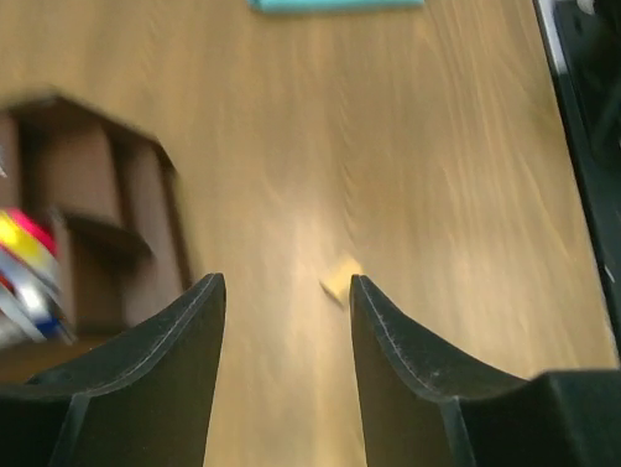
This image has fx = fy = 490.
What depth does the camera see pixel (46,150) at? In inches, please. Tell me briefly.

By my estimate, pixel (46,150) is 14.0 inches from the camera.

Estimate the distance between the camera and pixel (186,195). In inches, please. Tell me briefly.

The depth of pixel (186,195) is 17.1 inches.

Identify the one closer to the camera: pixel (299,96) or pixel (290,301). Use a full sentence.

Looking at pixel (299,96) and pixel (290,301), the camera sits closer to pixel (290,301).

What is the distance between pixel (299,96) and pixel (290,301), measured point to point? In inches, please. Use a full sentence.

Measured in 3D, the distance from pixel (299,96) to pixel (290,301) is 8.0 inches.

What's the camera's distance to pixel (266,119)? In inches, please. Tell me briefly.

The picture puts pixel (266,119) at a depth of 18.0 inches.

Give me the depth of pixel (197,259). In inches, please. Tell me briefly.

Pixel (197,259) has a depth from the camera of 16.1 inches.

